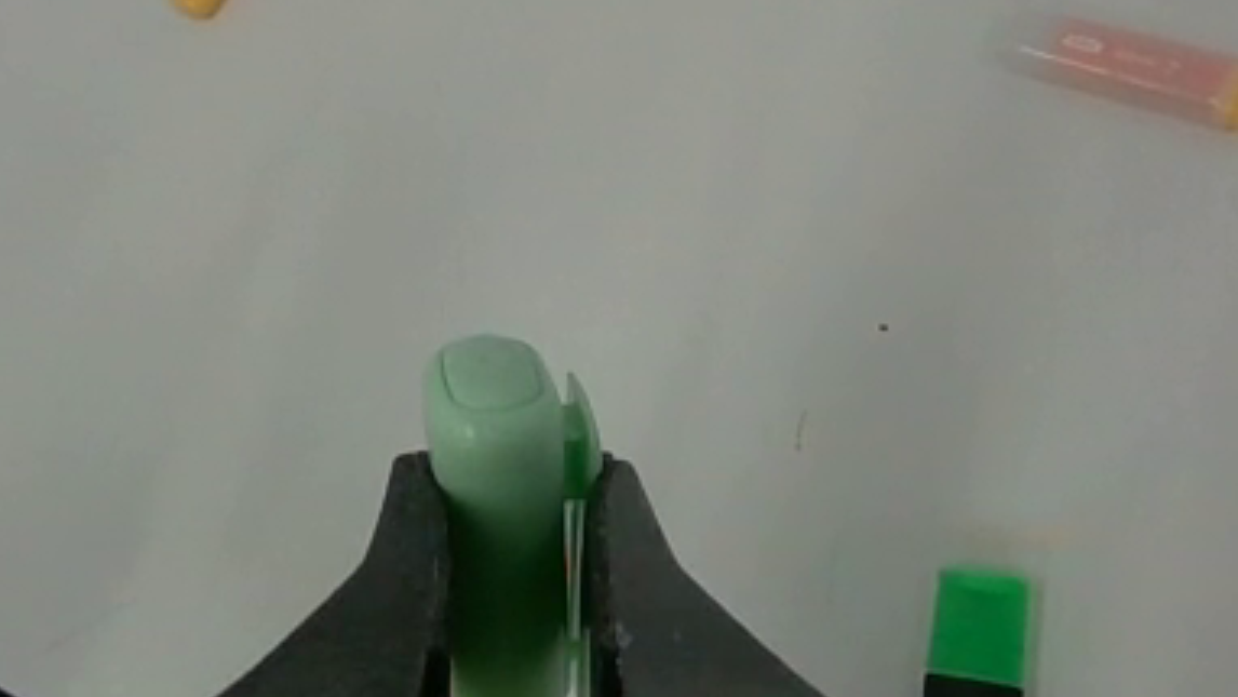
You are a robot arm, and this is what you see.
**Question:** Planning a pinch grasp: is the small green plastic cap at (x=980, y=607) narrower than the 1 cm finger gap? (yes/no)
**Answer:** No

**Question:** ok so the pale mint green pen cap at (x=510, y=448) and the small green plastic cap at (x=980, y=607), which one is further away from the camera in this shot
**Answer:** The small green plastic cap

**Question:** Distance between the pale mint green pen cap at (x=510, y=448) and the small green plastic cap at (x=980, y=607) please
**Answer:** 28.8 cm

